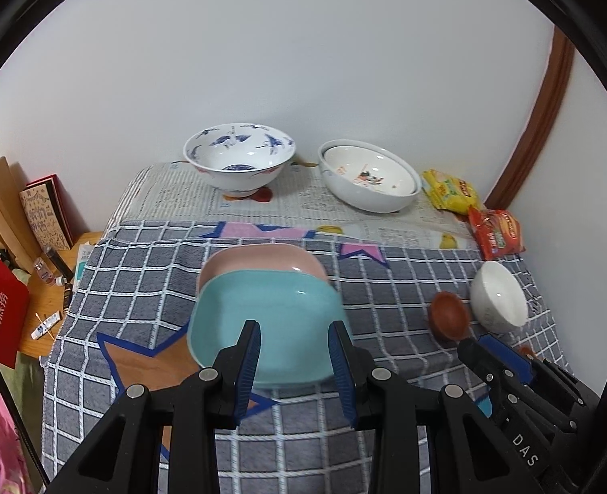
how far away is pixel column 317, row 366 from the camera in this shot
A) 40.9 cm
B) 148.0 cm
C) 21.5 cm
D) 77.8 cm
Answer: C
how far away is pixel column 130, row 149 from the camera in this shot
A) 21.7 cm
B) 40.7 cm
Answer: B
how far away is pixel column 138, row 264 from the camera in this shot
A) 15.9 cm
B) 46.1 cm
C) 27.1 cm
D) 78.5 cm
Answer: C
how far away is pixel column 147, row 301 from the camera in this shot
A) 23.6 cm
B) 15.3 cm
Answer: A
how far away is pixel column 279, row 120 from the camera in this shot
A) 24.6 cm
B) 44.2 cm
Answer: B
how far away is pixel column 335, row 139 from the camera in this shot
A) 80.2 cm
B) 48.6 cm
Answer: B
